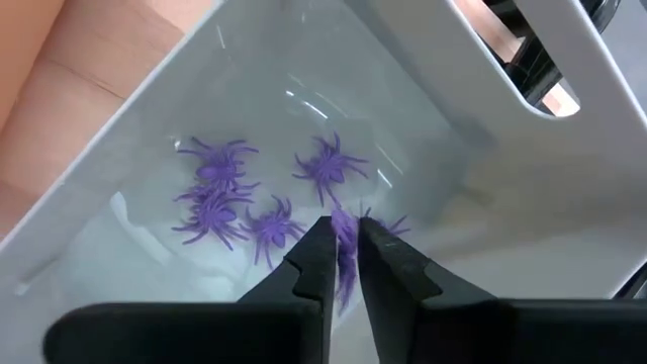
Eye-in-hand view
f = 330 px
- the small purple spider @ (x=218, y=171) horizontal side vs hand: left
- the small purple spider @ (x=218, y=171) z-depth (millimeters): 139
